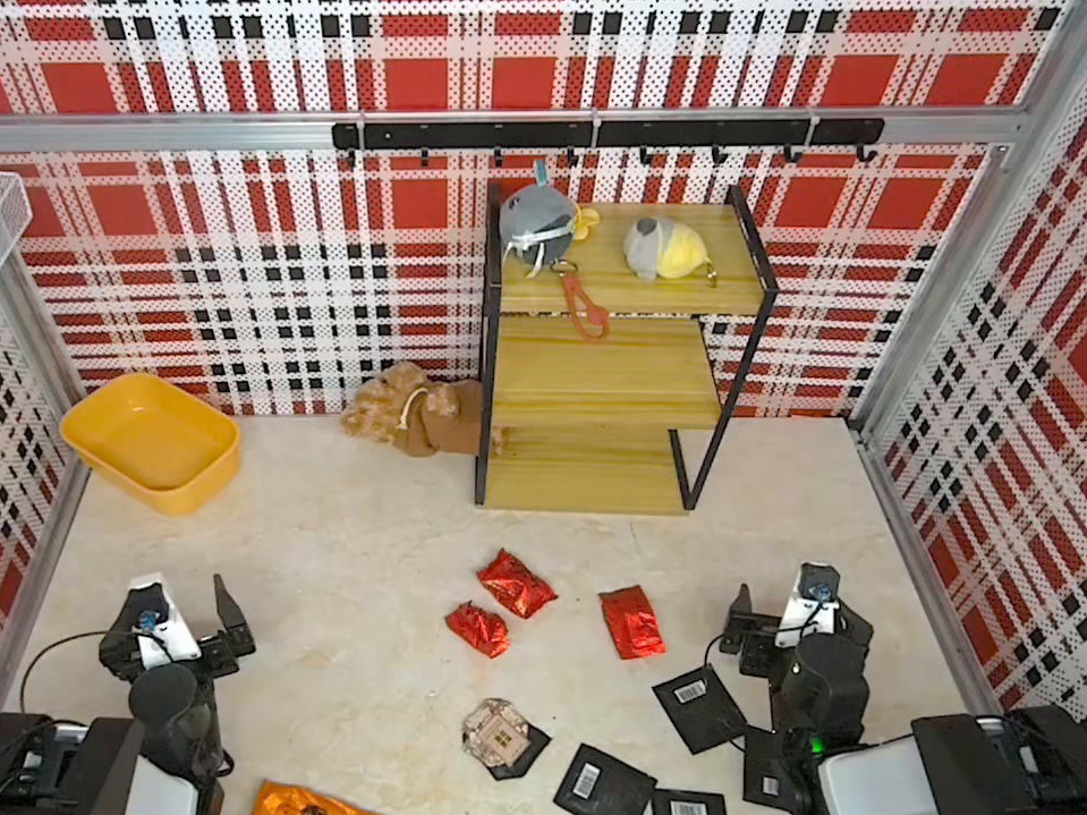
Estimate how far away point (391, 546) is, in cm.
109.3
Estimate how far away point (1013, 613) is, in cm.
97.8
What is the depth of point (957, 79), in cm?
89.7
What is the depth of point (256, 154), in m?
0.96
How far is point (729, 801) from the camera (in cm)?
88.5
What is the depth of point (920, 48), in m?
0.87
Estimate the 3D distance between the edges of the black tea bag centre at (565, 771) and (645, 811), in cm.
9.2
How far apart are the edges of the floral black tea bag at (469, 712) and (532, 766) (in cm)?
8.9
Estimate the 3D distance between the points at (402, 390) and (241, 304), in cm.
25.1
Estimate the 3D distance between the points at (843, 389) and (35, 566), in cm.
119.4
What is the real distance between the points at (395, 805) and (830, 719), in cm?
44.1
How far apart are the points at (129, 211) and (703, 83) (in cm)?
68.2
